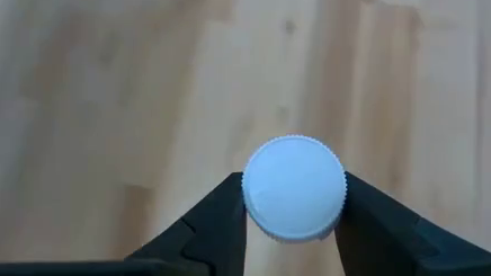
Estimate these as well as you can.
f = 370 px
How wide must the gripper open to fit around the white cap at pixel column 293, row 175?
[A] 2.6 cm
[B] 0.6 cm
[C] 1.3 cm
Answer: [A]
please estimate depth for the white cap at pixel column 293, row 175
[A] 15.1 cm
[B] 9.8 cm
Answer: [B]
